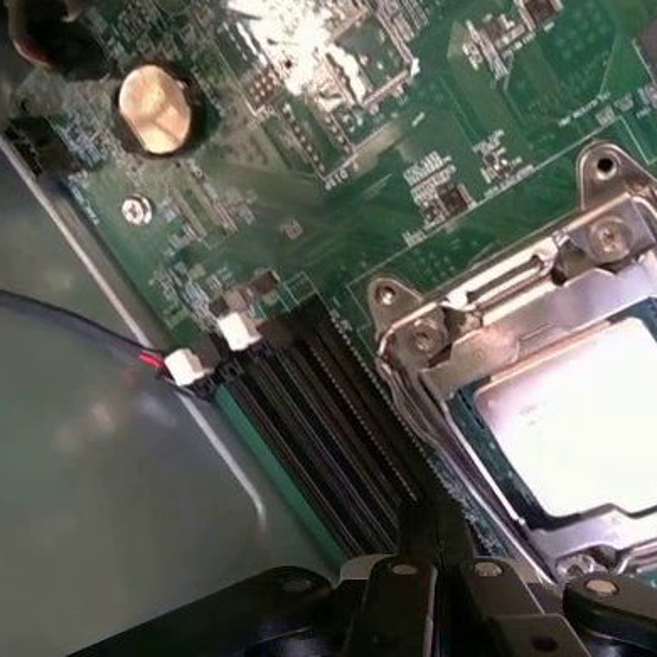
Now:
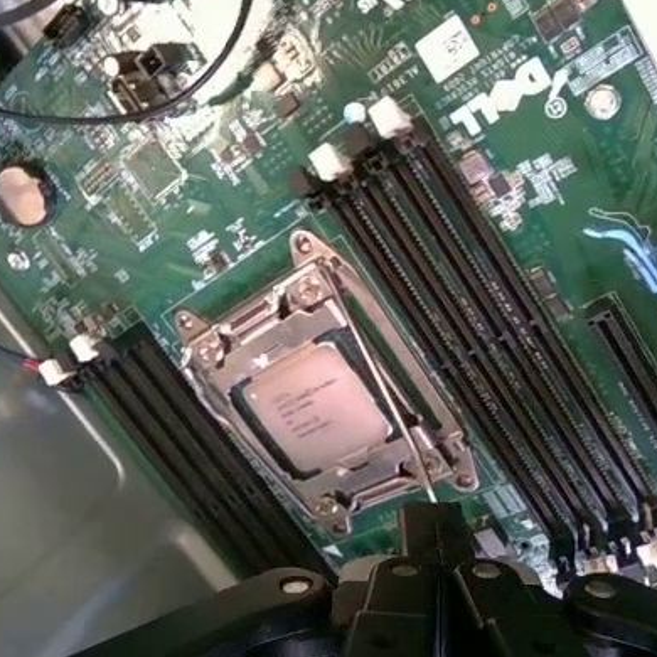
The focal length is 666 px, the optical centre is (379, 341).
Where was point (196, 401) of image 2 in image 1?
[387, 412]
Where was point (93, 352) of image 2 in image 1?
[252, 337]
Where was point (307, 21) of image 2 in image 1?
out of view
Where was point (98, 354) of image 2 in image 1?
[259, 339]
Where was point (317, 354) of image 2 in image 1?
[610, 339]
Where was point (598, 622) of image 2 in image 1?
on the gripper
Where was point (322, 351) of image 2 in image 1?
[620, 334]
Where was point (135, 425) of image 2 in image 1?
[288, 446]
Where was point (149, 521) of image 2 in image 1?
hidden
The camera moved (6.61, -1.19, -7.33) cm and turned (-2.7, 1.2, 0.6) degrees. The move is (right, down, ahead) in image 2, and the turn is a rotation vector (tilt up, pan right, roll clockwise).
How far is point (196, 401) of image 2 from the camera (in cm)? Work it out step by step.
In image 1: (387, 412)
Lens distortion: small
Without the rotation = (387, 412) rotated by (2.7, -1.2, -0.6) degrees = (374, 380)
Disparity in x = 374 - 196 = 178 px
Pixels from centre = 374 - 379 = -5 px
Depth = (focal length * move right - pixels from centre * move ahead) / disparity = (666 * 6.61 - (-5) * (-7.33)) / 178 = (4402.26 - 36.65) / 178 = 4365.61 / 178 = 24.5 cm
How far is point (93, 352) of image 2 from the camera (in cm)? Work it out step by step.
In image 1: (252, 337)
Lens distortion: small
Without the rotation = (252, 337) rotated by (2.7, -1.2, -0.6) degrees = (237, 307)
Disparity in x = 237 - 93 = 144 px
Pixels from centre = 237 - 379 = -142 px
Depth = (focal length * move right - pixels from centre * move ahead) / disparity = (666 * 6.61 - (-142) * (-7.33)) / 144 = (4402.26 - 1040.86) / 144 = 3361.4 / 144 = 23.3 cm
